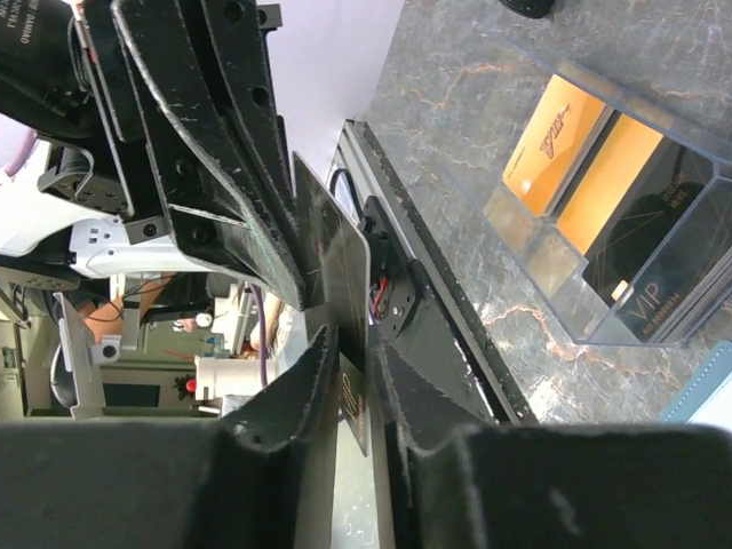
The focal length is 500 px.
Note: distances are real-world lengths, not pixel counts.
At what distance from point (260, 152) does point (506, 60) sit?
1.007 feet

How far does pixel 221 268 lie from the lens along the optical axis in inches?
7.95

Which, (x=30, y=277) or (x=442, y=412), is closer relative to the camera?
(x=442, y=412)

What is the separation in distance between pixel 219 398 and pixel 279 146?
0.888 meters

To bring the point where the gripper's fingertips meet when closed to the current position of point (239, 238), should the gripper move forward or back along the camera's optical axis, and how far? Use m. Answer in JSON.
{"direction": "forward", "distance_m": 0.043}

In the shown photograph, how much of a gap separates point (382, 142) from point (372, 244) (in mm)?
149

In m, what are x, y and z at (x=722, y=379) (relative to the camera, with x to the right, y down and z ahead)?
(0.151, 0.044, 0.210)

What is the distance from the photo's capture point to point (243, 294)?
1.474 meters

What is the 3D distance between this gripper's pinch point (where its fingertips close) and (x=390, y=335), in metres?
0.393

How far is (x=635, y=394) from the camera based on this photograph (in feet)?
0.873

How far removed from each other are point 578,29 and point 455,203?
0.171m

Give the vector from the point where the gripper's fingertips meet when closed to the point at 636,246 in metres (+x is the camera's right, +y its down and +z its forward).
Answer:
(0.138, -0.032, 0.097)

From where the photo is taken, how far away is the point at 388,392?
0.297ft

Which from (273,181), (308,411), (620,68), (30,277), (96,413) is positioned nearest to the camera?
(308,411)

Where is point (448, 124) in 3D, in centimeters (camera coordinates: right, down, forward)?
(8.1, -14.8, 48.8)

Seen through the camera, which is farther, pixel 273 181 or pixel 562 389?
pixel 562 389

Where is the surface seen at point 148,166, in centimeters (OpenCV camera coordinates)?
(-9.4, -4.7, 21.0)

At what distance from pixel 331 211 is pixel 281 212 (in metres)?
0.034

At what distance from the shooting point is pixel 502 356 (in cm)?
37.3

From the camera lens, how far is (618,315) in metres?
0.252

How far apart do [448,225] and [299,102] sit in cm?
40.5

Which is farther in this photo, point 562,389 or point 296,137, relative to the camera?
point 296,137

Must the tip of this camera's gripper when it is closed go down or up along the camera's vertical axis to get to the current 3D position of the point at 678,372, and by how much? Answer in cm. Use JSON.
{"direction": "down", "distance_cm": 3.1}

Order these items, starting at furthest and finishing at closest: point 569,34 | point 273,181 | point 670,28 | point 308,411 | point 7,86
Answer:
1. point 569,34
2. point 670,28
3. point 7,86
4. point 273,181
5. point 308,411

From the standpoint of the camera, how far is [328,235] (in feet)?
0.490

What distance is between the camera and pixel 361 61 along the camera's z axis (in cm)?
73.3

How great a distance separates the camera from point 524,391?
34.6 cm
